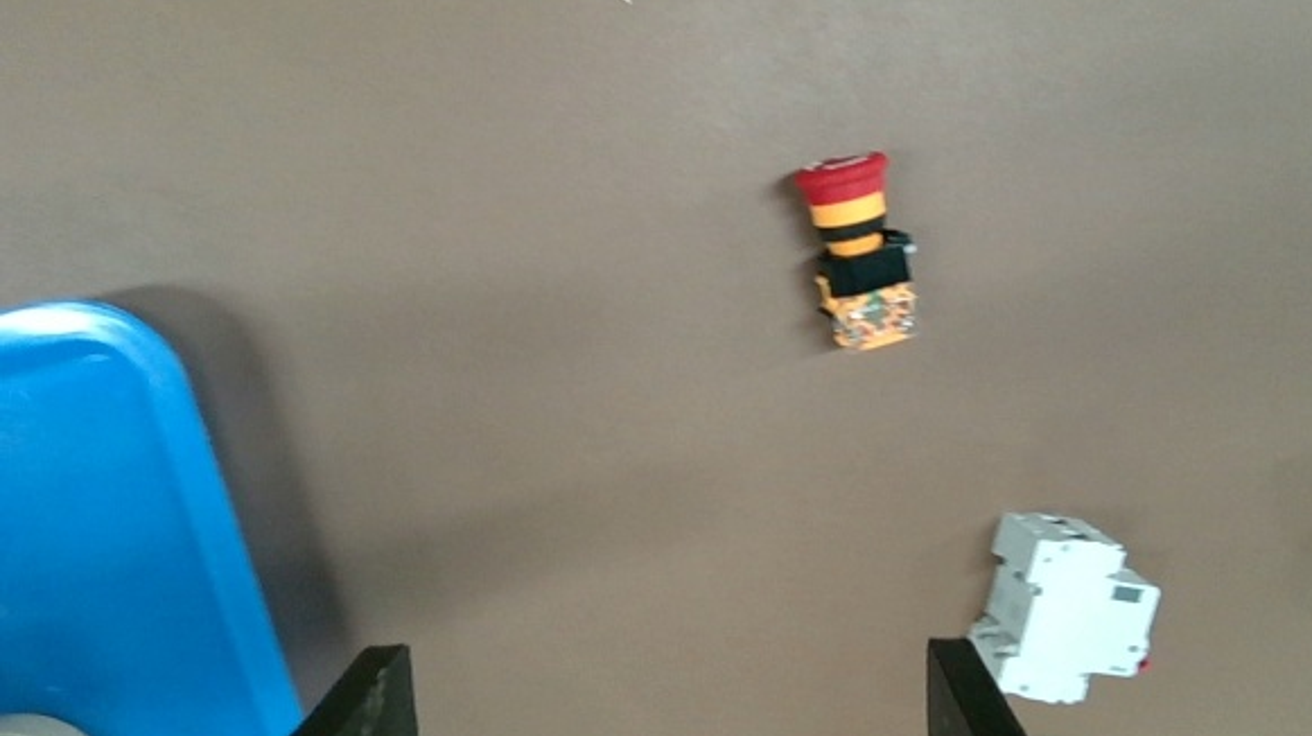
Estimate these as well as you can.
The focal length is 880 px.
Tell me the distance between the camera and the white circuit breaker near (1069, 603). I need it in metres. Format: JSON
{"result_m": 0.387}

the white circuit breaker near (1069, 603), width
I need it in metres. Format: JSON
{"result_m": 0.072}

